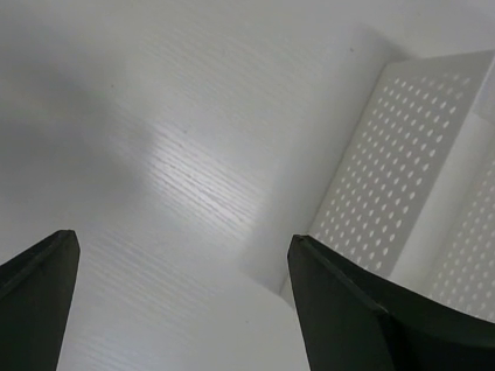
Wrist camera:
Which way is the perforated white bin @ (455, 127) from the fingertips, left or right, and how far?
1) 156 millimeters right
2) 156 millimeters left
1
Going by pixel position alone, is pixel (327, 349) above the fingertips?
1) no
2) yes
1
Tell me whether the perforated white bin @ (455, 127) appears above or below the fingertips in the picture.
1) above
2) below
1
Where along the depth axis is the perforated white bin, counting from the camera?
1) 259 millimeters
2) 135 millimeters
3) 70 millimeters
1
